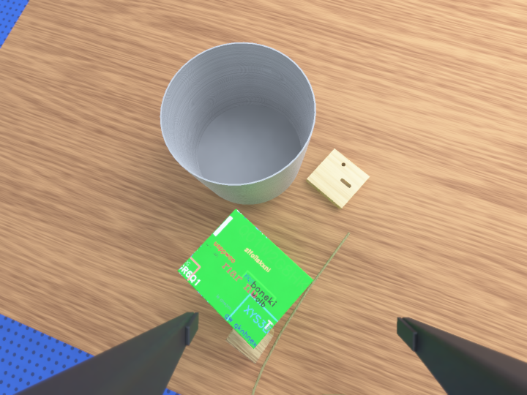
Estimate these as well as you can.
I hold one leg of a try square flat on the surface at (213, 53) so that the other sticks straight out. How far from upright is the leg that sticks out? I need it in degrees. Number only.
88
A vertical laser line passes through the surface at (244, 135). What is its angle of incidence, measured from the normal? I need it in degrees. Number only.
0
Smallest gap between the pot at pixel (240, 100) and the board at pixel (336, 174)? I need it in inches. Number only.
0.6
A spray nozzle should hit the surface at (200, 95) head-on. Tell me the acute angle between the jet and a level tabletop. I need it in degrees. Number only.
3
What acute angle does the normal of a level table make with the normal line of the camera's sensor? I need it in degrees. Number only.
13
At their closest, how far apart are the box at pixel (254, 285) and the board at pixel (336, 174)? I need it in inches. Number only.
4.4
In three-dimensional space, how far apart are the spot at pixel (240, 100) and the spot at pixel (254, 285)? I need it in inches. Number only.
12.6
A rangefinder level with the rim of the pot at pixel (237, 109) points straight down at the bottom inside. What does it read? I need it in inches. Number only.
5.3
